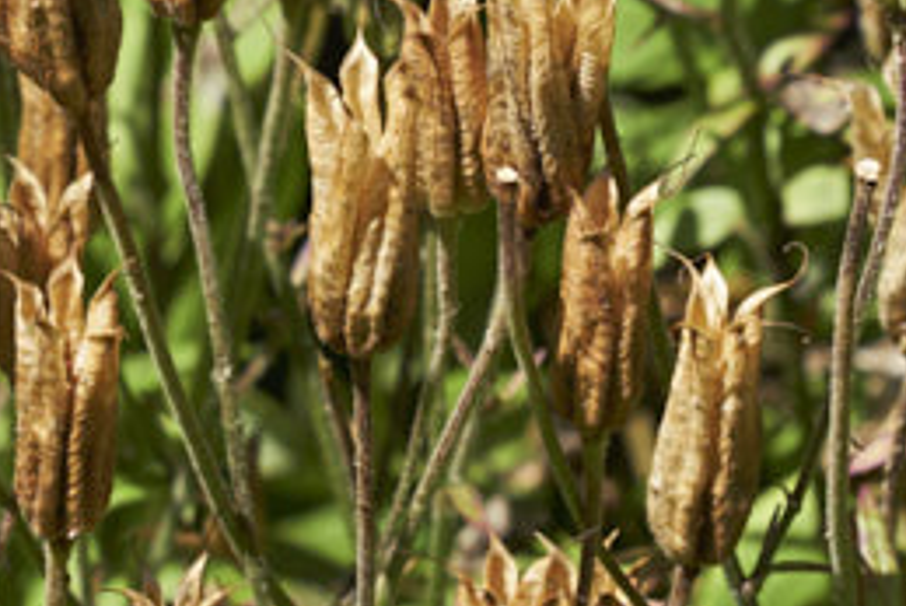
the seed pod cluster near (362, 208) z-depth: 30.9 cm
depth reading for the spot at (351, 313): 31.1 cm
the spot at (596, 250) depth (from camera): 30.7 cm
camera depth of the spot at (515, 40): 30.6 cm
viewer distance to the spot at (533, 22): 30.6 cm
